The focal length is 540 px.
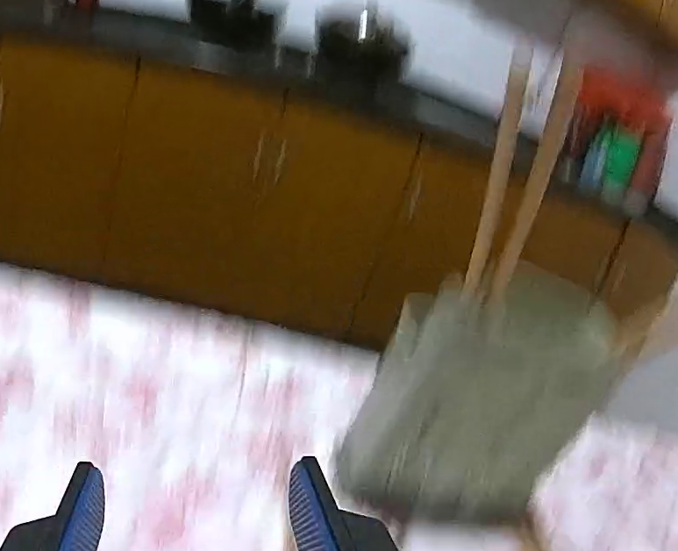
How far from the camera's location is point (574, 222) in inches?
62.97

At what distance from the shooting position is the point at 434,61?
1878mm

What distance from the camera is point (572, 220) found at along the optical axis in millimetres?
1595

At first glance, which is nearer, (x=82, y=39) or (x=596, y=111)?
(x=82, y=39)

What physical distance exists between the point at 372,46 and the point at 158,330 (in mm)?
1308

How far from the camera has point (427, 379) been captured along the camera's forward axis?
26.0cm

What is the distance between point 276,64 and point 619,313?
141.0 cm

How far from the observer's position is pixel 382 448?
0.282 meters

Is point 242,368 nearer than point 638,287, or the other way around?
point 242,368

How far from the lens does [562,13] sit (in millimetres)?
1859

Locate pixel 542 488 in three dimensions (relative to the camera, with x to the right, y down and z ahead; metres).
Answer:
(0.175, 0.163, 0.398)

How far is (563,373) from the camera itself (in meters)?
0.266

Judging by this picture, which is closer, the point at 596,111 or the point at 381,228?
the point at 381,228

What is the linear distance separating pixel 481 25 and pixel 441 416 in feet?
6.353

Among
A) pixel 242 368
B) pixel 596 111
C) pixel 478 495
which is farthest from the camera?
pixel 596 111

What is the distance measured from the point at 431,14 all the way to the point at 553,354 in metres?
1.847

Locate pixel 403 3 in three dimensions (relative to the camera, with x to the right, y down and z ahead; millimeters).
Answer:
(283, -968, 1770)

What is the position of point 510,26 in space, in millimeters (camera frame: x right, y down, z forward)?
(702, -943, 1858)

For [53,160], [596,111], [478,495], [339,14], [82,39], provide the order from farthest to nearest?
[596,111]
[339,14]
[53,160]
[82,39]
[478,495]

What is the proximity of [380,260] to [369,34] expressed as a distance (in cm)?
64.7

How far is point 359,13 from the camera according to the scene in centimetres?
148.0

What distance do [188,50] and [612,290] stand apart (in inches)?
60.08

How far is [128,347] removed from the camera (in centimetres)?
35.5
